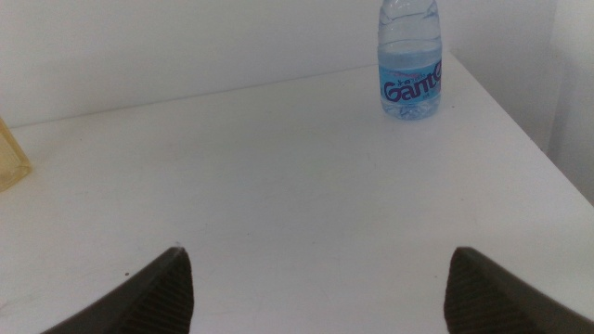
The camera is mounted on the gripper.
Quick one: gripper-relative move to the bottle at column 409, row 32, all three components? (in centimeters) Positive means right and down and forward.
=> +10.3, -5.1, +33.5
